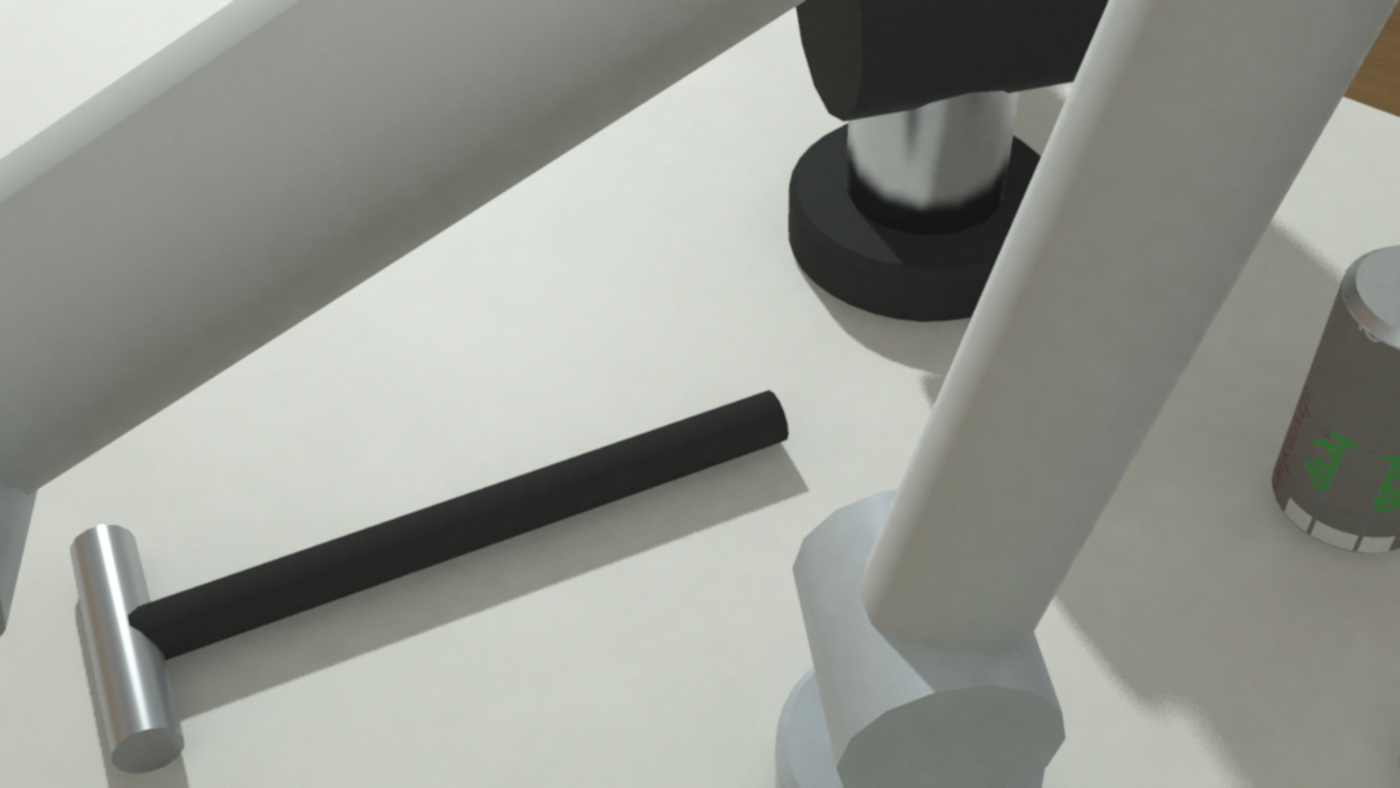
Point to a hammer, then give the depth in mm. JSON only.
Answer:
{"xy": [358, 564], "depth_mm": 632}

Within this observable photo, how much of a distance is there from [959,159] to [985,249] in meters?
0.049

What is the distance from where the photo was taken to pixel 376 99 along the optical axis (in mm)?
263

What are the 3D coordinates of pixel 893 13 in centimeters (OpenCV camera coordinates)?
(8.2, -16.0, 64.3)

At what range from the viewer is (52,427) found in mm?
288

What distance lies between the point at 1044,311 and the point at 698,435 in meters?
0.306

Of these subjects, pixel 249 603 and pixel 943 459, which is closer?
pixel 943 459

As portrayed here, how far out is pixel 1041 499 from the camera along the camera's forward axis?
1.374ft

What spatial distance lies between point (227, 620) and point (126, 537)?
0.067m

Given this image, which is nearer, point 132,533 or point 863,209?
point 132,533

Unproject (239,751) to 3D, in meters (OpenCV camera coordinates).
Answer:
(-0.180, 0.140, 0.596)

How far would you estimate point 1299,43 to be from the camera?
32.1 cm

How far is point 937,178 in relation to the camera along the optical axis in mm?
727

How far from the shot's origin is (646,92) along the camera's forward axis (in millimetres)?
283

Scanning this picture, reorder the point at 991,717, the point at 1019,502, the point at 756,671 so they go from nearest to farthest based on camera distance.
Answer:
the point at 1019,502, the point at 991,717, the point at 756,671

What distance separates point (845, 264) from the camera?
2.451 ft

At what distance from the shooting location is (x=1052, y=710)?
18.63 inches

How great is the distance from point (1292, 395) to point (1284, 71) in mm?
426
